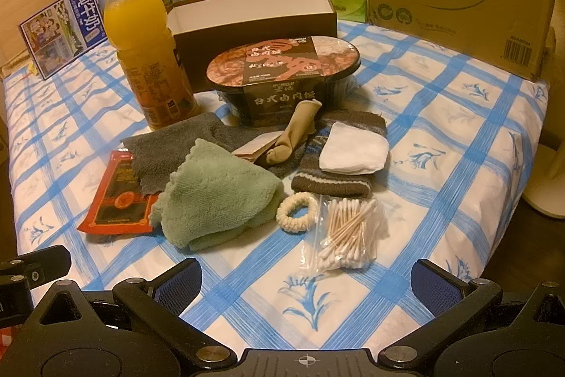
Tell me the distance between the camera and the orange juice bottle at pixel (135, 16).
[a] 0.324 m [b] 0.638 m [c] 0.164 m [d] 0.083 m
[a]
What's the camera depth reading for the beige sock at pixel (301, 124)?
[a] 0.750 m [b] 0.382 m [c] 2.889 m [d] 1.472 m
[b]
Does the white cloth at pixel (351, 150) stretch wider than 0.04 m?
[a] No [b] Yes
[b]
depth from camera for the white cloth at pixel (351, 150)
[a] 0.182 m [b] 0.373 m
[b]
